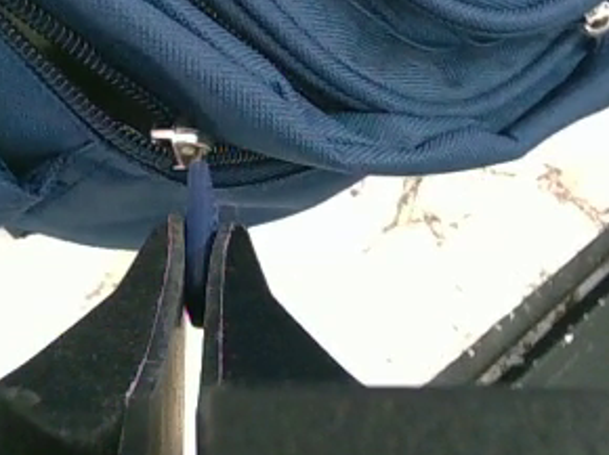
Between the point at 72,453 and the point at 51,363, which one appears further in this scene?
the point at 51,363

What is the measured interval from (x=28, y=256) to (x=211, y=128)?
106 mm

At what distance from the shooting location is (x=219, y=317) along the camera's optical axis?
99 mm

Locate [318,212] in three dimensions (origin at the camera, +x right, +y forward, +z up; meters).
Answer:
(0.004, 0.289, 0.006)

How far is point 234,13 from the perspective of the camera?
14.6 cm

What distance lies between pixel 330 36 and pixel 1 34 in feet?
0.200

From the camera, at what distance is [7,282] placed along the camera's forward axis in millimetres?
231

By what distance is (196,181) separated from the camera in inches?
5.71

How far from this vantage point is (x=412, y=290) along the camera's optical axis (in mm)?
317

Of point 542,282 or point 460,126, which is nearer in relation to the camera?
point 460,126

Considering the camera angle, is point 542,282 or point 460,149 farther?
point 542,282

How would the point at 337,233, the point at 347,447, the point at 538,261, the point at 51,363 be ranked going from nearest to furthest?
the point at 347,447 → the point at 51,363 → the point at 337,233 → the point at 538,261

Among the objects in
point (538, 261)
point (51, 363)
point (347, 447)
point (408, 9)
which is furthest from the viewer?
point (538, 261)

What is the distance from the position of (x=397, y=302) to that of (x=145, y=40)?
0.198 meters

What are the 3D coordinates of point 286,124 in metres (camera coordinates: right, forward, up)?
(-0.003, 0.150, 0.019)

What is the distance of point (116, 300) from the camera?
0.106 meters

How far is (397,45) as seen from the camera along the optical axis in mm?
167

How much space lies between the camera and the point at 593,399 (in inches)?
1.41

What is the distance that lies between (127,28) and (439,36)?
0.222 ft

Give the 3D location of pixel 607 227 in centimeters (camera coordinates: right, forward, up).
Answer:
(13.5, 38.0, 0.1)

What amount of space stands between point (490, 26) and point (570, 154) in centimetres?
20.9

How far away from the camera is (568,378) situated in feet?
1.230

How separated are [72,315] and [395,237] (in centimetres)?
12.4
